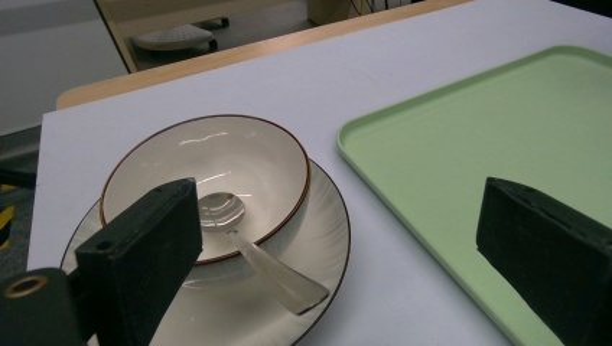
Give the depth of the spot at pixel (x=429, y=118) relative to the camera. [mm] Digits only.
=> 322
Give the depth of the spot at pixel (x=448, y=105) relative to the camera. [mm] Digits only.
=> 337
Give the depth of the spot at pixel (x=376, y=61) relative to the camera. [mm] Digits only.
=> 416
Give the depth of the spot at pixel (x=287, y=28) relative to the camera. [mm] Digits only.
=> 1924
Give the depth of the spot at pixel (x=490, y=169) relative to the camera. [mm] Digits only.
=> 270
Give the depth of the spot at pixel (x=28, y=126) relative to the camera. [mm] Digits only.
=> 1183
